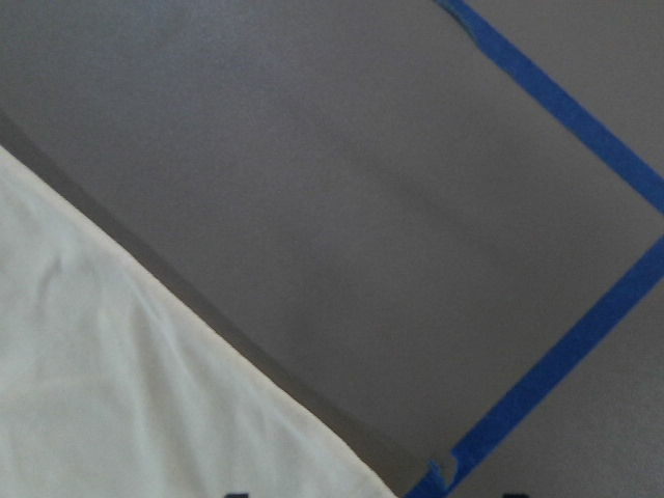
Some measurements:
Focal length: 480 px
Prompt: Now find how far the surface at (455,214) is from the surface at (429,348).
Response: Roughly 50 mm.

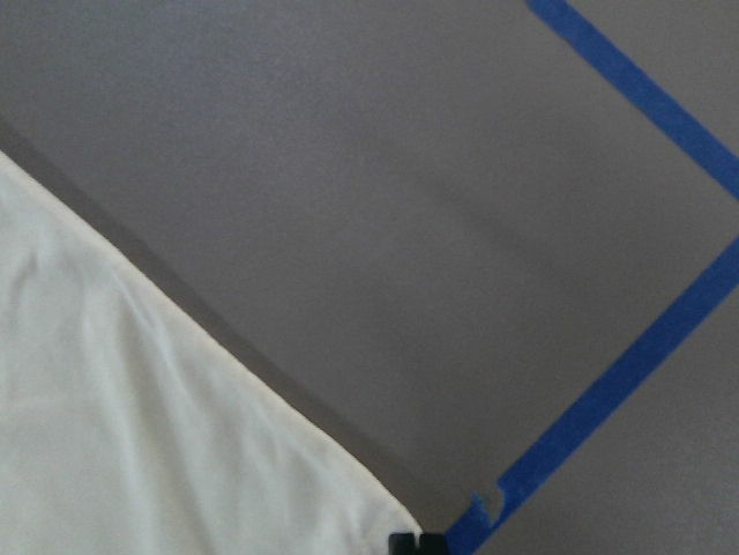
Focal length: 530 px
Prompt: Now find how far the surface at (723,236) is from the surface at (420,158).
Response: Roughly 96 mm.

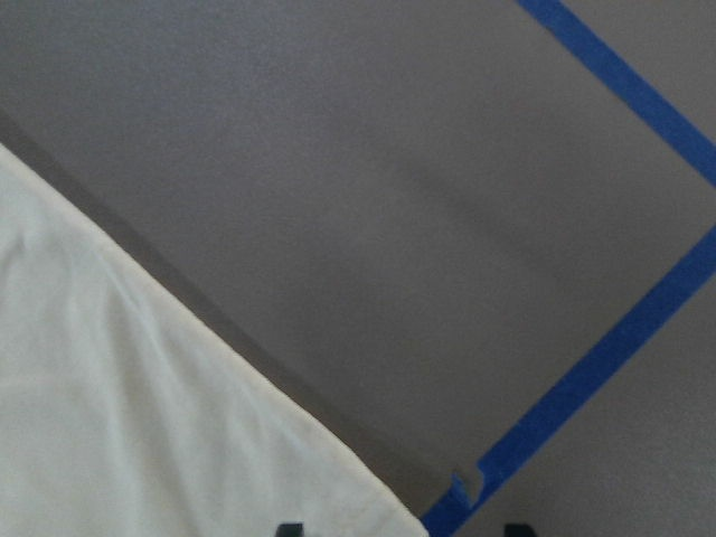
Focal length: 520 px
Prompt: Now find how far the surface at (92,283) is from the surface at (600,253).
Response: Roughly 162 mm.

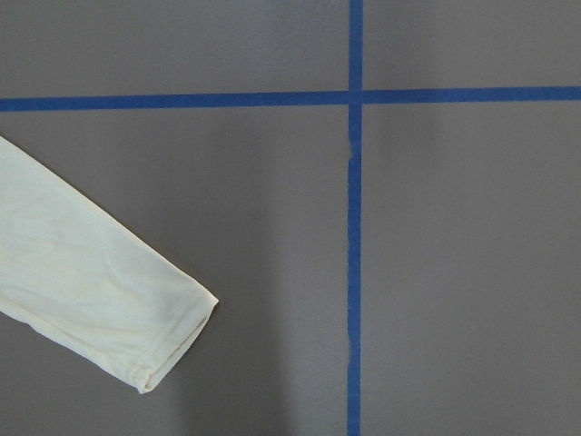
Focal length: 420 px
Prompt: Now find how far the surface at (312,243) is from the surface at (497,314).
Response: Roughly 148 mm.

